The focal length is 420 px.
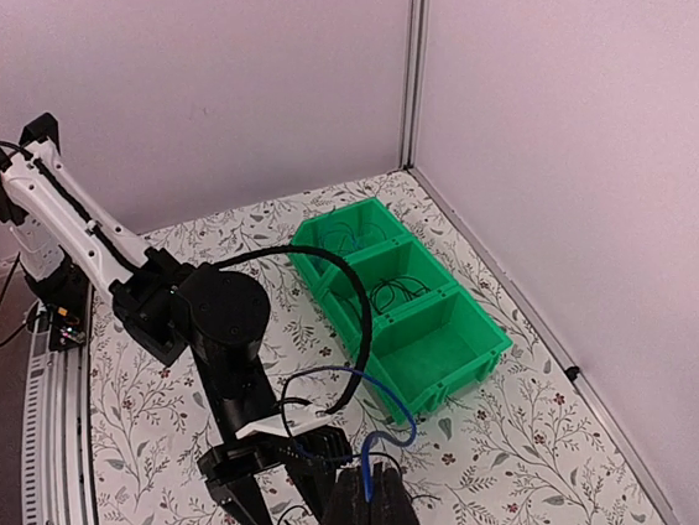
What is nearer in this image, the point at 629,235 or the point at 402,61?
the point at 629,235

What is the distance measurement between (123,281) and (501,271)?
630mm

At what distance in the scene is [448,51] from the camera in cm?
71.0

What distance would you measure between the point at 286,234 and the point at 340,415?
14.90 inches

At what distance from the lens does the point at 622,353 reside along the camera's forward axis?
495mm

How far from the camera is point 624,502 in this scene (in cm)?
42.0

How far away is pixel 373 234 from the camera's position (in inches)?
30.20

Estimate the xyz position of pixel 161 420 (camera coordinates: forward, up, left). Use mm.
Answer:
(529, -221, 268)

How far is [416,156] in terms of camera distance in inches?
38.33

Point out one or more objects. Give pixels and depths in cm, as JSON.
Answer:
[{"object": "green bin", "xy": [480, 339], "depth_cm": 57.7}]

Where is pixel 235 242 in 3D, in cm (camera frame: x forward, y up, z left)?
(78.8, 3.9, 21.8)

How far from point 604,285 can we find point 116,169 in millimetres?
892

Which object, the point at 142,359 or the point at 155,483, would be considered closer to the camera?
the point at 155,483

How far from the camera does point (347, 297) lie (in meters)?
0.676

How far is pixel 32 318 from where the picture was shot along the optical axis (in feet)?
2.115

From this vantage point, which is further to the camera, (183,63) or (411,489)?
(183,63)

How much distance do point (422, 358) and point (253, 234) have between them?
0.405 metres

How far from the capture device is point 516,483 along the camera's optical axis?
462mm
